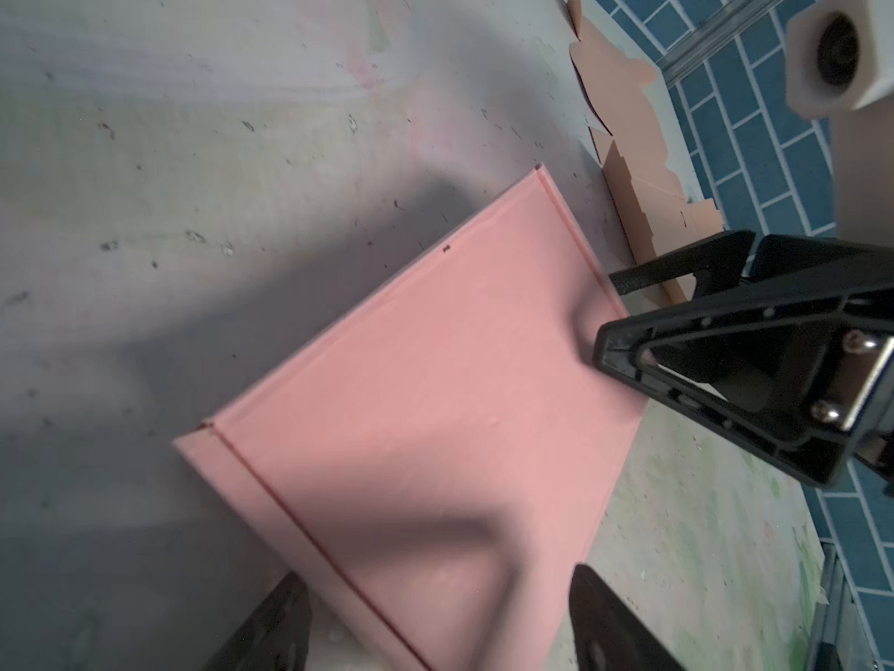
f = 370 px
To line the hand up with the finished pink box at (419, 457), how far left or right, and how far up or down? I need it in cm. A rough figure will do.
0cm to the left, 3cm up

